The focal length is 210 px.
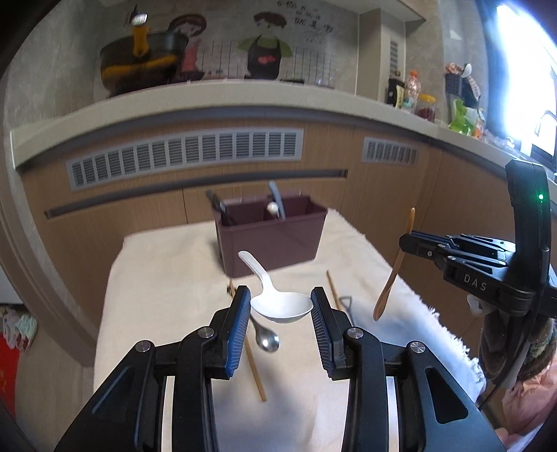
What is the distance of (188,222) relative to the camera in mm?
492

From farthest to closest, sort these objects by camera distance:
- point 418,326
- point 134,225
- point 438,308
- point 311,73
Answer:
point 311,73, point 438,308, point 134,225, point 418,326

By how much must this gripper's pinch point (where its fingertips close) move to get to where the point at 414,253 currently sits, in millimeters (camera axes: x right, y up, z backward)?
(129, 17, -45)

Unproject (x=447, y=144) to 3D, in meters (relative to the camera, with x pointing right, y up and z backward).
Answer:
(0.612, 0.333, -0.551)

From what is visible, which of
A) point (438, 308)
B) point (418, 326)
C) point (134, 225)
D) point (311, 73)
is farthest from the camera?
point (311, 73)

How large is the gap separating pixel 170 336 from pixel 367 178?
0.639 meters

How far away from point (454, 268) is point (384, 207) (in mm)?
644

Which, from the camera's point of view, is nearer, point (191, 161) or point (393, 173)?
point (191, 161)

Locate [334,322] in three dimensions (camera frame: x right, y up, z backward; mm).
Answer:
(22, -36, -81)

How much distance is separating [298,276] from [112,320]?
0.330 m

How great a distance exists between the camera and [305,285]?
35.0cm

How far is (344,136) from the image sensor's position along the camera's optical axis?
1.659ft

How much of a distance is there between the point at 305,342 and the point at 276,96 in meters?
0.452

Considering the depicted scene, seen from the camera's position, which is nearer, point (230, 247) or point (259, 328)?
point (259, 328)

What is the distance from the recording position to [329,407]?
18.3cm

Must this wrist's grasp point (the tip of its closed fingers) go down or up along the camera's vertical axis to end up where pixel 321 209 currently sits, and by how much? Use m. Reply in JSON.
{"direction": "up", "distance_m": 0.080}

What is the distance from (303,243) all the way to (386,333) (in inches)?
8.14

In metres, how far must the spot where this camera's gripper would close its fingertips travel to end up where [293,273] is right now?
0.248

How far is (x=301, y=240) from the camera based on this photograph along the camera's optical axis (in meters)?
0.365

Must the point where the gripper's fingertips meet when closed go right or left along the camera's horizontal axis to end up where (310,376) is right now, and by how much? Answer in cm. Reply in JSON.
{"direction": "right", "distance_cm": 3.8}

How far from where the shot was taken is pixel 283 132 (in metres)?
0.453

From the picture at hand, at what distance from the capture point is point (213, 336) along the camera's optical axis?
0.233ft

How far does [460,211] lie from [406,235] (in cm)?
64.9

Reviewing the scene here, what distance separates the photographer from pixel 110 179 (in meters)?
0.360

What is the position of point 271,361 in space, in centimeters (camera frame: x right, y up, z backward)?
(-1.1, -15.9, -23.6)

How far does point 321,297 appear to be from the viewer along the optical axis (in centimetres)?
10.4

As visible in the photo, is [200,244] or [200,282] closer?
[200,282]
